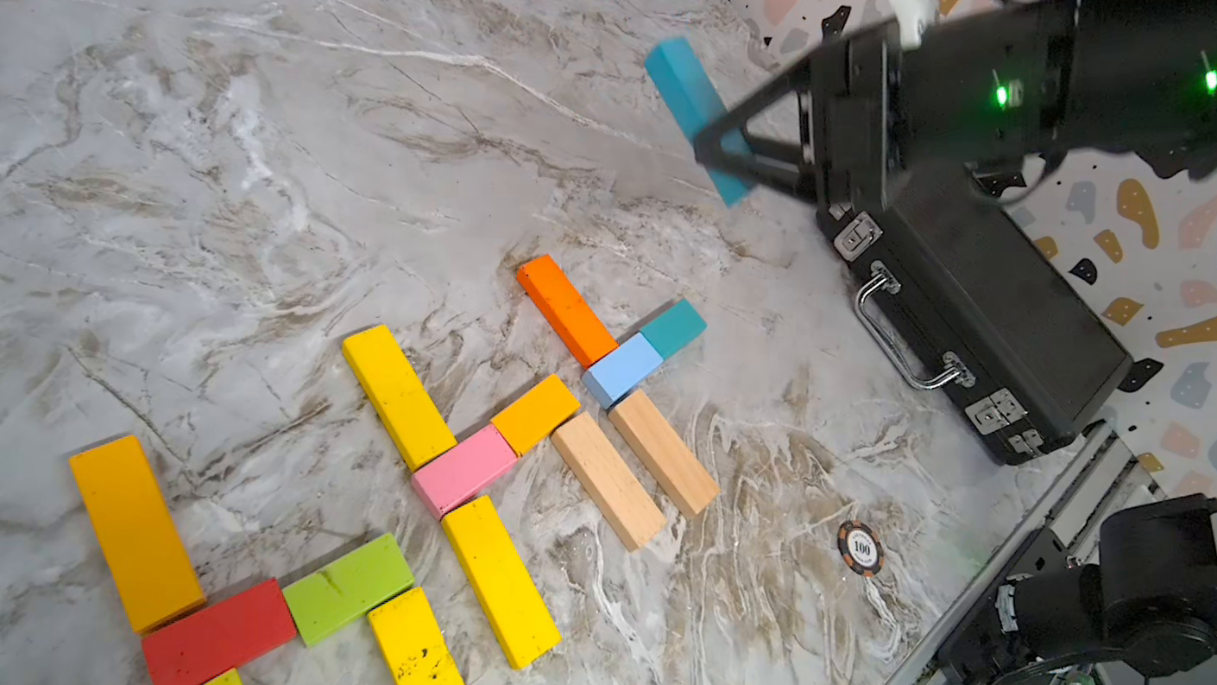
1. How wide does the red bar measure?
0.031 meters
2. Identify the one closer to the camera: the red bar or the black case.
the red bar
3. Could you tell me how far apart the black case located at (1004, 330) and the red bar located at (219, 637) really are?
0.633 meters
